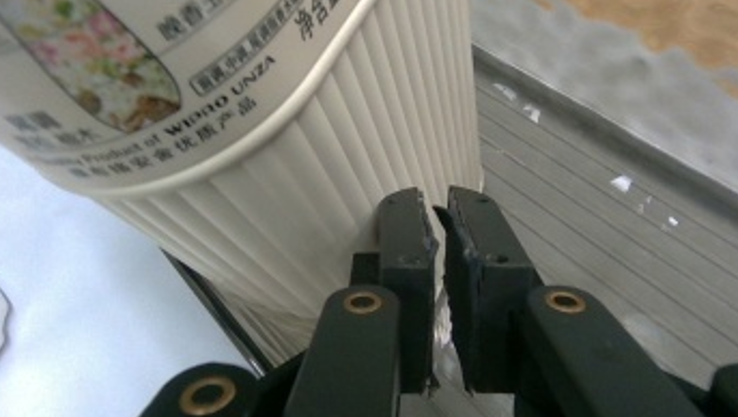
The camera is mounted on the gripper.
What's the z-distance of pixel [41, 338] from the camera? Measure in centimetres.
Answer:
19.6 centimetres.
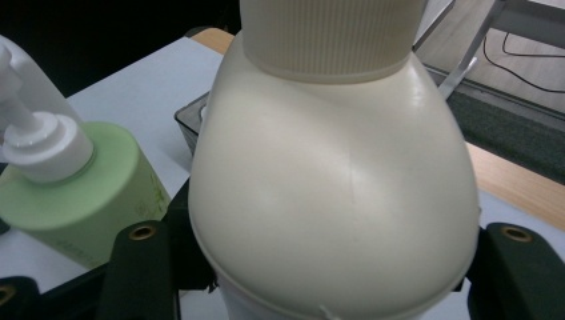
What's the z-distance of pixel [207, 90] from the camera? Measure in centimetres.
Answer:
49.9 centimetres.
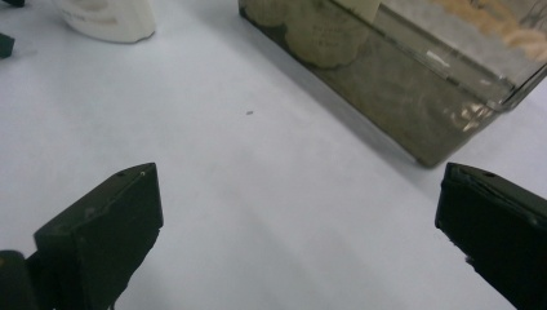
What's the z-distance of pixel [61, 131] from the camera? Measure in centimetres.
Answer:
22.8 centimetres.
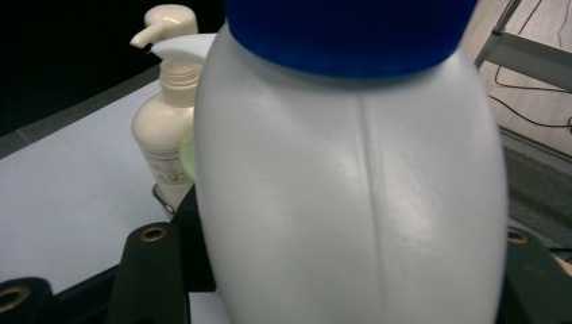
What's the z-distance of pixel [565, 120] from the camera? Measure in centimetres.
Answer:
152.7 centimetres.
